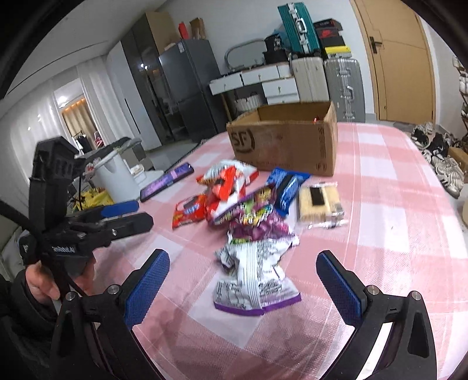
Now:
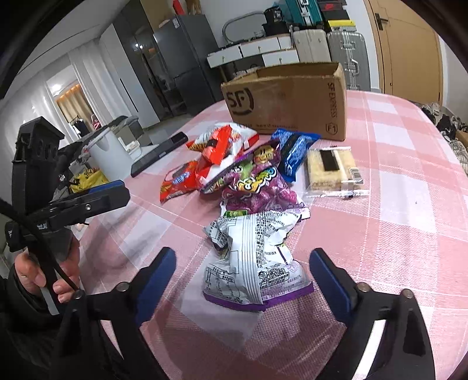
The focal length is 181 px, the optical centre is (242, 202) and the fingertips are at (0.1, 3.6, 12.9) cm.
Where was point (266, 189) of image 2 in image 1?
[264, 222]
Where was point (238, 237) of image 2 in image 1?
[243, 258]
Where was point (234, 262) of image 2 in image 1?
[241, 277]
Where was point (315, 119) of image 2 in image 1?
[307, 159]
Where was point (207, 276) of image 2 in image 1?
[218, 288]
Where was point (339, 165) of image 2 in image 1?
[325, 200]
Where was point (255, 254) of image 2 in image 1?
[256, 271]
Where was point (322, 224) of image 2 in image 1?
[309, 249]
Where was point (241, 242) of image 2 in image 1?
[245, 262]
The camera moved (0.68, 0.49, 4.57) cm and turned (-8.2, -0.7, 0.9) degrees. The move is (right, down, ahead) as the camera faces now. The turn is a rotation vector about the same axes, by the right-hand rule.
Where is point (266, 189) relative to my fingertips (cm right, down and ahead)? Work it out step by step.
In image 1: (264, 222)
Lens distortion: small
With the camera's turn undone = (264, 222) rotated by (8.2, 0.7, -0.9) degrees = (266, 196)
Shift in y = 196 − 189 = 7 px, too small to triangulate
Depth ≈ 15.2 cm
Right of the camera = (x − centre x) × depth ÷ focal length = (266 − 242) × 15.2 ÷ 181 = 2.0 cm
Down from the camera = (y − centre y) × depth ÷ focal length = (189 − 202) × 15.2 ÷ 181 = -1.1 cm
Offset = (right, down, depth) − fingertips = (2.0, -1.1, 15.2) − (0.1, 3.6, 12.9) = (1.9, -4.7, 2.3) cm
Between the fingers? no
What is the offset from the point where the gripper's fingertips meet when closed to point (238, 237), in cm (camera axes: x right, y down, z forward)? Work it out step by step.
In image 1: (243, 258)
Lens distortion: small
With the camera's turn undone = (243, 258) rotated by (8.2, 0.7, -0.9) degrees = (246, 231)
Shift in x = 246 − 238 = 8 px, too small to triangulate
Depth ≈ 12.0 cm
Right of the camera = (x − centre x) × depth ÷ focal length = (238 − 242) × 12.0 ÷ 181 = -0.3 cm
Down from the camera = (y − centre y) × depth ÷ focal length = (237 − 202) × 12.0 ÷ 181 = 2.3 cm
Offset = (right, down, depth) − fingertips = (-0.3, 2.3, 12.0) − (0.1, 3.6, 12.9) = (-0.4, -1.3, -0.9) cm
Between the fingers? maybe
